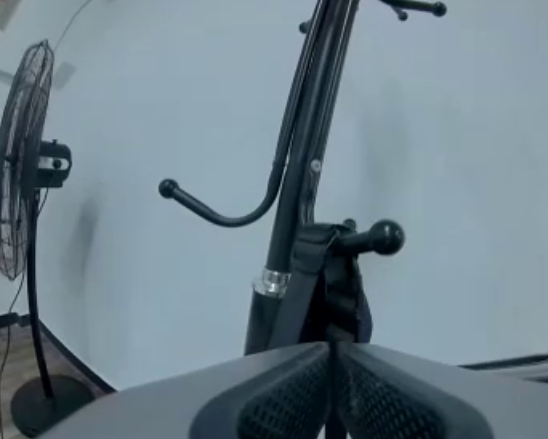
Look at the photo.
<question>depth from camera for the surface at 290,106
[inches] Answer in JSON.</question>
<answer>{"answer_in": 9.7}</answer>
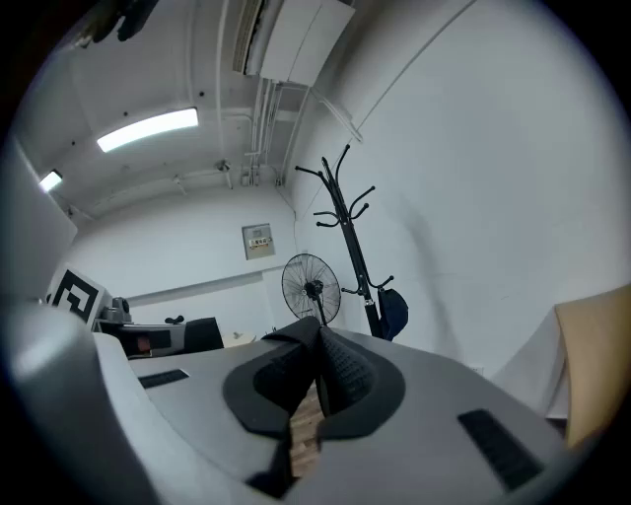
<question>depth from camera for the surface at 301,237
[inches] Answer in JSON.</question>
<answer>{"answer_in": 101.6}</answer>
